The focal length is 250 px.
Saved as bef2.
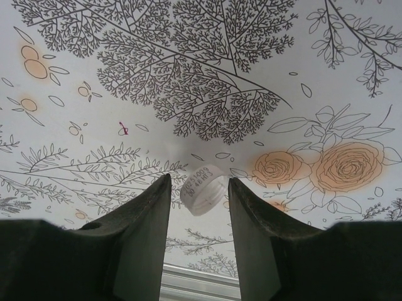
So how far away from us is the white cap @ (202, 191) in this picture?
About 5.3 inches from the camera.
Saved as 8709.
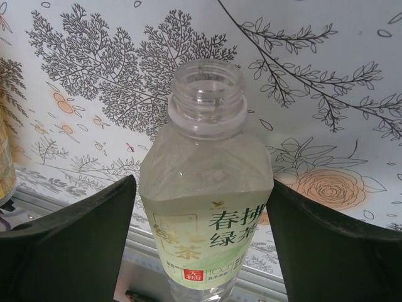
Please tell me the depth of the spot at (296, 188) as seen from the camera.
I'd estimate 6.0 inches.
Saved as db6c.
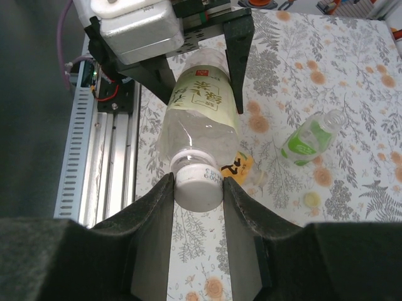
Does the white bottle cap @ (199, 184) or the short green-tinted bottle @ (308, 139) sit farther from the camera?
The short green-tinted bottle, I'd say.
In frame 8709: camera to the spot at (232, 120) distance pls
It's 4.2 inches away.
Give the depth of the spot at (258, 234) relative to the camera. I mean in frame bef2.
It's roughly 2.7 inches from the lens.
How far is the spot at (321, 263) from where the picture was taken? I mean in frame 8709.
About 3.0 inches from the camera.
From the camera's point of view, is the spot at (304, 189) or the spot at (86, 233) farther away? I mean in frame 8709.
That's the spot at (304, 189).
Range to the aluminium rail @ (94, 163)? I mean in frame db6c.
Roughly 18.2 inches from the viewpoint.
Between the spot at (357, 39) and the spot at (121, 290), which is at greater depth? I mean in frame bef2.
The spot at (357, 39) is further away.
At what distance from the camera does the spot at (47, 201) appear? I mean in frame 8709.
I'd say 12.6 inches.
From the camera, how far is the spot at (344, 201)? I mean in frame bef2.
The depth is 6.4 inches.
